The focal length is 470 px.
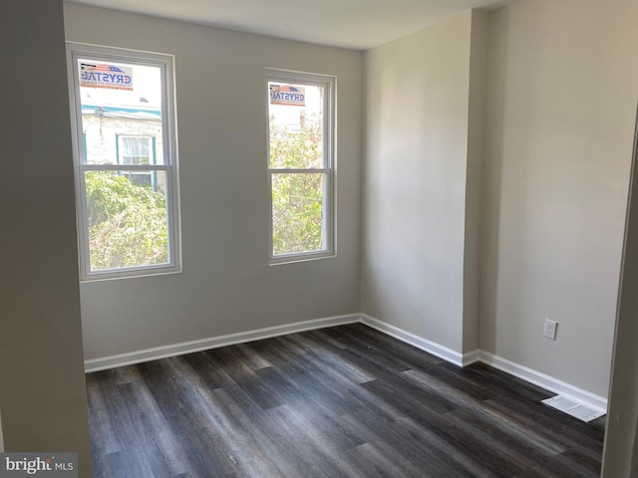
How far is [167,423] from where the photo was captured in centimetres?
262

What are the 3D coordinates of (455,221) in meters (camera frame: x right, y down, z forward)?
(0.98, -0.13, 3.36)

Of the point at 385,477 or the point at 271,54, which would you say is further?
the point at 271,54

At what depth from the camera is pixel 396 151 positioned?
3867mm

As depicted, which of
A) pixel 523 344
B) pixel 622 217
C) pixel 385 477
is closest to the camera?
pixel 385 477

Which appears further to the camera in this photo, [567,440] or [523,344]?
[523,344]

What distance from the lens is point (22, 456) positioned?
1.53 m

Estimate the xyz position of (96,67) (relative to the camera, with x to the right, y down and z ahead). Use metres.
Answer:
(-1.52, -1.17, 3.20)

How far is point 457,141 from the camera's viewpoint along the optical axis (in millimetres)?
3295

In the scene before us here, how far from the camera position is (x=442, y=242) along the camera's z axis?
3.50 metres

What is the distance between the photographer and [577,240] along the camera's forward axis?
279cm

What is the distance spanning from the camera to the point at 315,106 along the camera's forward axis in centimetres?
411

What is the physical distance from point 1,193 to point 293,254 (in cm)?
281

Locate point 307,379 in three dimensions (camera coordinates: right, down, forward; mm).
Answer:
(-78, 966, 3205)

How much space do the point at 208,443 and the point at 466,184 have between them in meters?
2.31

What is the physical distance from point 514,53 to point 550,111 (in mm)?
481

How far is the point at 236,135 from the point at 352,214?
1297 mm

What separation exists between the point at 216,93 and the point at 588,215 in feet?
8.71

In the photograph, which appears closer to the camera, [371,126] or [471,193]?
[471,193]

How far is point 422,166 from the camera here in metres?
3.62

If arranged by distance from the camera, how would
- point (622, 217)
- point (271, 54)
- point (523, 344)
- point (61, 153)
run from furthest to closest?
point (271, 54) > point (523, 344) > point (622, 217) > point (61, 153)

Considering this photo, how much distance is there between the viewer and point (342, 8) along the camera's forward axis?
10.1ft

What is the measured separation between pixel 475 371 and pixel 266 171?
2197 mm
